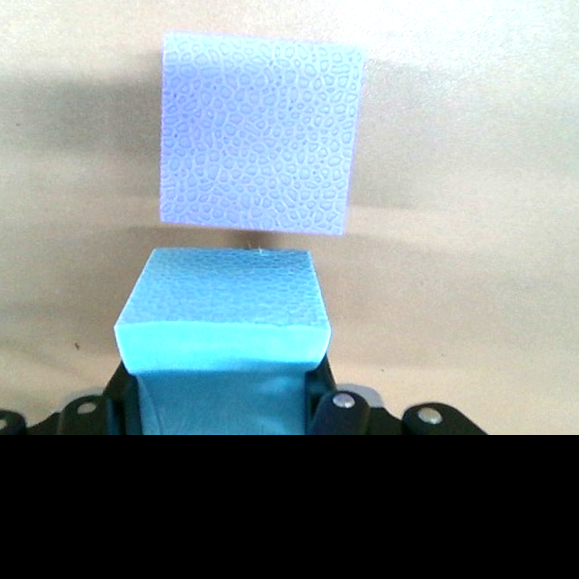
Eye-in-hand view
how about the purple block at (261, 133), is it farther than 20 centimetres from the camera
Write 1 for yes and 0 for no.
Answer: 0
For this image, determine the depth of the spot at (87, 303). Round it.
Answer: 22 centimetres
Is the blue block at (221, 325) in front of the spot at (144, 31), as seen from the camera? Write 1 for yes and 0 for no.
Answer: 1
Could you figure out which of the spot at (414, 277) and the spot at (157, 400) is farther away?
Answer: the spot at (414, 277)
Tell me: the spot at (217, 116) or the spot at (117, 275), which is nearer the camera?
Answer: the spot at (217, 116)
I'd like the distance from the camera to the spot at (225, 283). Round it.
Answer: 15 centimetres
